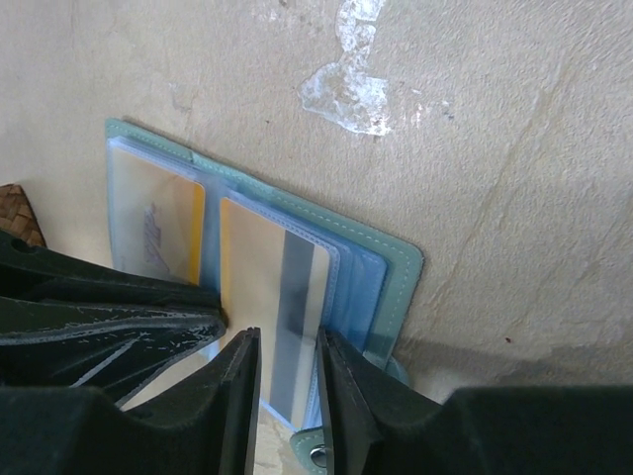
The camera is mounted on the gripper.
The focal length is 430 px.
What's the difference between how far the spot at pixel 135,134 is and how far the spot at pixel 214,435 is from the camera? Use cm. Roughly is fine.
~13 centimetres
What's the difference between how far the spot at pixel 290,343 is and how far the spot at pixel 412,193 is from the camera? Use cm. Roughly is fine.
~4 centimetres
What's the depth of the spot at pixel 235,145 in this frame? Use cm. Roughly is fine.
~16 centimetres
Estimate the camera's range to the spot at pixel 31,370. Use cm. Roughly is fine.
~15 centimetres
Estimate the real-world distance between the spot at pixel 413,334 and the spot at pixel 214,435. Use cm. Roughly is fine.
~9 centimetres
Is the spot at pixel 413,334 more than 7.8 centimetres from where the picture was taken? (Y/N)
Y
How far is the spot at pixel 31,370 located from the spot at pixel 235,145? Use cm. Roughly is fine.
~11 centimetres
